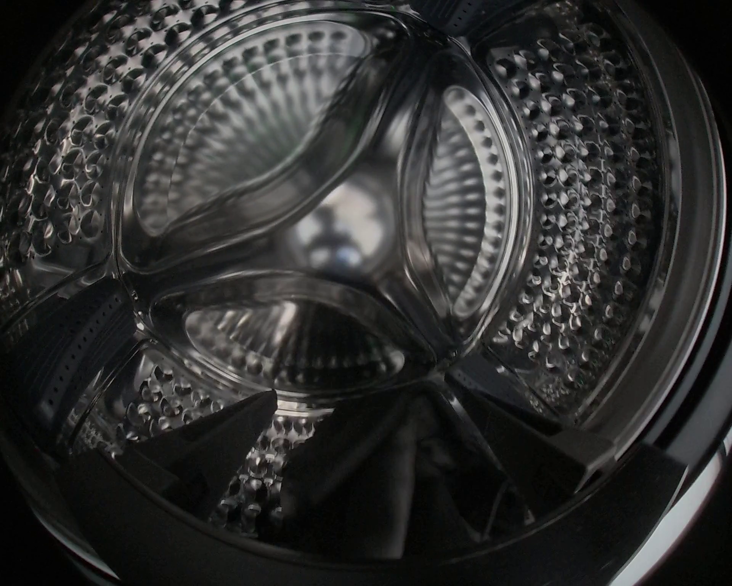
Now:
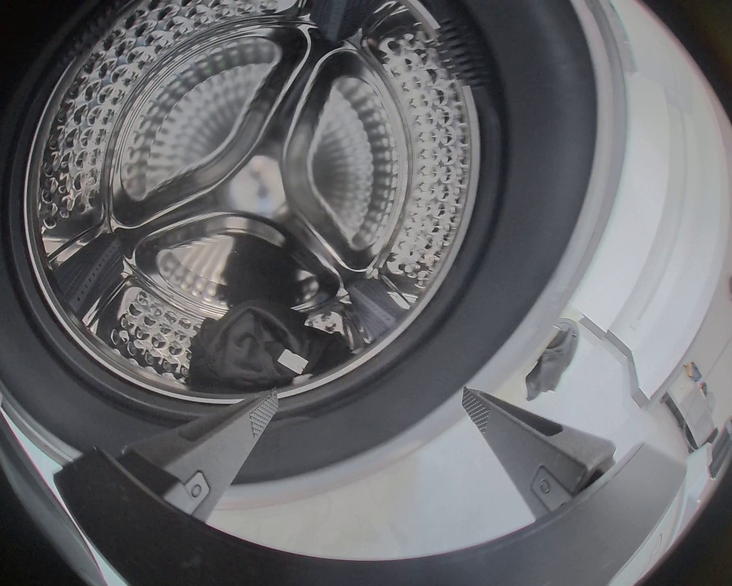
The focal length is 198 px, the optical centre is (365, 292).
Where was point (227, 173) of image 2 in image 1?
[296, 206]
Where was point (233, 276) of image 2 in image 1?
[289, 350]
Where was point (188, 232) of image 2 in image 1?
[230, 292]
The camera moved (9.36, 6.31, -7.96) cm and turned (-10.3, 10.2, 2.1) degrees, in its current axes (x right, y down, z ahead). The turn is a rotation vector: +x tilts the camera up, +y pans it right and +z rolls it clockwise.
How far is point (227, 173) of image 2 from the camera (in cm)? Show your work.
Match in image 1: (296, 206)
Lens distortion: too large to triangulate
Estimated depth ~ 20.1 cm
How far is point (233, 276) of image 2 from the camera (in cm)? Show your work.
Match in image 1: (289, 350)
Lens distortion: too large to triangulate
Estimated depth ~ 30.2 cm
